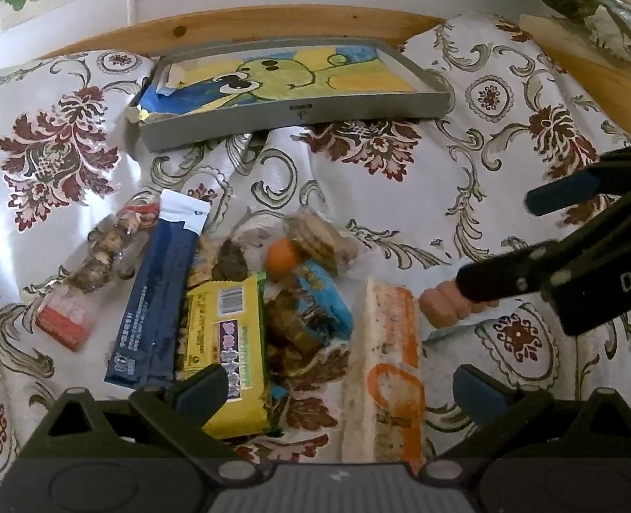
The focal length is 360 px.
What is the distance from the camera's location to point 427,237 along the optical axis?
0.295 metres

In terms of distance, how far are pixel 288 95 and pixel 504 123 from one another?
0.262 metres

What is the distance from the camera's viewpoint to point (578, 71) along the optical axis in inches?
16.59

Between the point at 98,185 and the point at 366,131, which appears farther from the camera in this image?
the point at 366,131

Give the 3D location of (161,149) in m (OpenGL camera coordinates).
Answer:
(-0.161, 0.113, -0.331)

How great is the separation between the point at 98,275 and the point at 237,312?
0.366 ft

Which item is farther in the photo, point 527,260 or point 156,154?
point 156,154

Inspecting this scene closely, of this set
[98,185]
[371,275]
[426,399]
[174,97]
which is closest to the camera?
[426,399]

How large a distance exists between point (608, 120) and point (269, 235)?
420 mm

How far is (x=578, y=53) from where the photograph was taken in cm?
41.7

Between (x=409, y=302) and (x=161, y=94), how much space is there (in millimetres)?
387

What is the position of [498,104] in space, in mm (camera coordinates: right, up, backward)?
(215, 188, -355)

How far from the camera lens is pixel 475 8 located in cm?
55.3

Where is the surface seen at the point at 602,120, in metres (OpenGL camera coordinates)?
(0.344, 0.177, -0.299)

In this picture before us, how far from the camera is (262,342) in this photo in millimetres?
196

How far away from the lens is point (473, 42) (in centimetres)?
40.5

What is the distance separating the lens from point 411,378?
16.1cm

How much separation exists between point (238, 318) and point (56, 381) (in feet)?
0.431

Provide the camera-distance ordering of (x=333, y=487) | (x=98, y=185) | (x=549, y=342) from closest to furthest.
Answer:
1. (x=333, y=487)
2. (x=549, y=342)
3. (x=98, y=185)

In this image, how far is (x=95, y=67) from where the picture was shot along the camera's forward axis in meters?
0.338

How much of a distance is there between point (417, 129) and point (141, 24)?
0.447 metres

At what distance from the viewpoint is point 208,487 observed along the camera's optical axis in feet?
0.172
